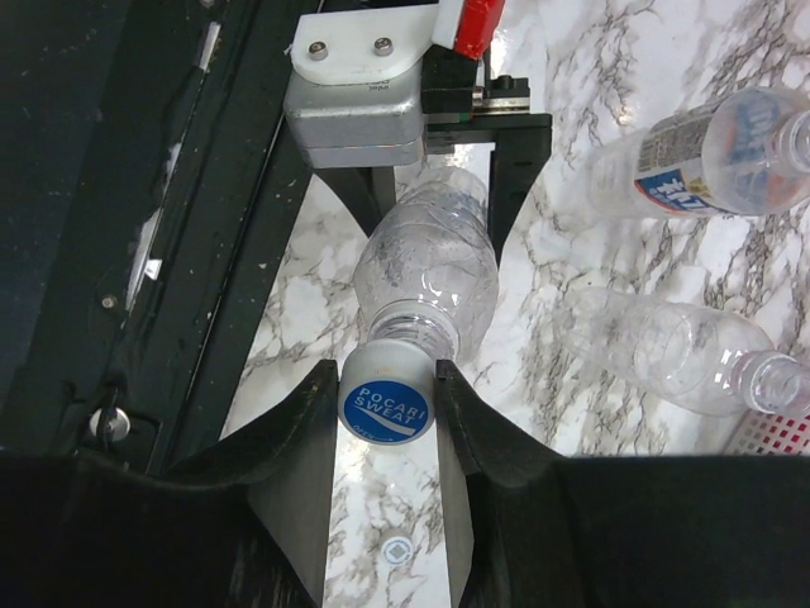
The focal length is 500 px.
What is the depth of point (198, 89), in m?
0.373
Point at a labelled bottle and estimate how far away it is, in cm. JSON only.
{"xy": [732, 155], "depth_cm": 26.9}
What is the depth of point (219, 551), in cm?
5.8
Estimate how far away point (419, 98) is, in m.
0.146
